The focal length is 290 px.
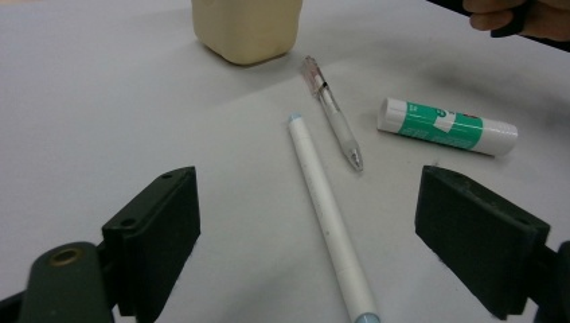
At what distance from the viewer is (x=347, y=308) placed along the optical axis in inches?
5.19

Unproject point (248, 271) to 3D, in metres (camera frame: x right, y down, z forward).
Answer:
(-0.017, 0.053, 0.139)

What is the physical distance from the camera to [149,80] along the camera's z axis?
0.782ft

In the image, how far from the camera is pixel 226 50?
0.257m

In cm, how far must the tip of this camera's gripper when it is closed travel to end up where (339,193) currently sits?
7.3

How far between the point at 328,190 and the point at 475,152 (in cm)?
14.0

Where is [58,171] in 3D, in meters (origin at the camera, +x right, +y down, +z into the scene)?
(-0.128, 0.006, 0.164)

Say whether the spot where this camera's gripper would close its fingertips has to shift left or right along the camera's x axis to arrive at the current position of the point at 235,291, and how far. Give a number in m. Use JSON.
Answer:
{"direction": "left", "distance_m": 0.032}

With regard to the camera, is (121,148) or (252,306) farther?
(121,148)

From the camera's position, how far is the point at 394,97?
27.0cm

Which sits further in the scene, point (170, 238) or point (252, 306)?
point (252, 306)

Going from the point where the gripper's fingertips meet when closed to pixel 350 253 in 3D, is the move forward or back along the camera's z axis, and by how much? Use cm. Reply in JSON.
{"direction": "forward", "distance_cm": 3.2}

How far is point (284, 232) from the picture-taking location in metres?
0.156

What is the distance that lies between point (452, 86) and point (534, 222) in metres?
0.281

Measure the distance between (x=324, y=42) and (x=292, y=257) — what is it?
0.882 ft

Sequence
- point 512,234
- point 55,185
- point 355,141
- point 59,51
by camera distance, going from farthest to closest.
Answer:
1. point 59,51
2. point 355,141
3. point 55,185
4. point 512,234

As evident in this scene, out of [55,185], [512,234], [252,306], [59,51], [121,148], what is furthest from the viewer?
[59,51]

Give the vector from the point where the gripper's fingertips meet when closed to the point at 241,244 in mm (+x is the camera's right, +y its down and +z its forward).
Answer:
(-32, 36, 35)

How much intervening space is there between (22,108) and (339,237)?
0.224 metres

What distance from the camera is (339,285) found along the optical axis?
0.140 m

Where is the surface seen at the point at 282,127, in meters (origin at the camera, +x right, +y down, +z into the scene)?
(0.000, -0.025, 0.218)

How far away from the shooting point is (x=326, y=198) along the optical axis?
16.7cm

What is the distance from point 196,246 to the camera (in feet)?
0.473

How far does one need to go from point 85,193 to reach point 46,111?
0.086 metres

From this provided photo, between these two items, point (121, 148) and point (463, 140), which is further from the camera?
point (463, 140)

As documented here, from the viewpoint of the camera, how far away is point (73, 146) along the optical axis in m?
0.178

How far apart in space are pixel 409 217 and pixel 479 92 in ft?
0.682
